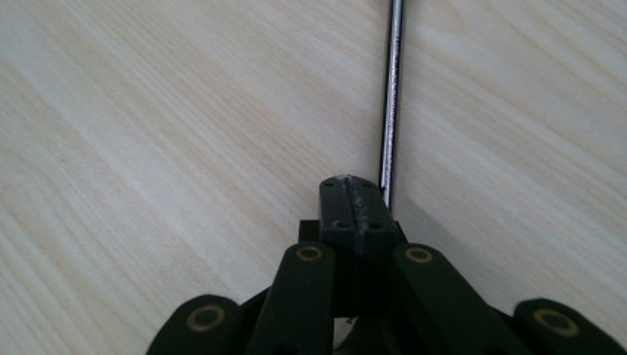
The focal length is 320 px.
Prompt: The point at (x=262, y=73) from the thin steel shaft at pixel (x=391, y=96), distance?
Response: Roughly 5.2 cm in a straight line.

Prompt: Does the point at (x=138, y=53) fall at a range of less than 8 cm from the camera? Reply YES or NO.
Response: NO.

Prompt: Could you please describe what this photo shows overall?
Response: A black gripper reaches in from the bottom of the photo, with its jaws close together. A thin, shiny metal rod extends from near the jaws to the top edge, over a pale surface with a wood-grain pattern.

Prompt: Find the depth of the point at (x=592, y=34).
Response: Looks like 12.3 cm.

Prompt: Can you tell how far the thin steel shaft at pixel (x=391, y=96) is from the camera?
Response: Its depth is about 12.1 cm.

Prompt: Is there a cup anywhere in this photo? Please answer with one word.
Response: No

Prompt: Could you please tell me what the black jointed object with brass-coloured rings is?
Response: It is a gripper, seen at the bottom of the photo.

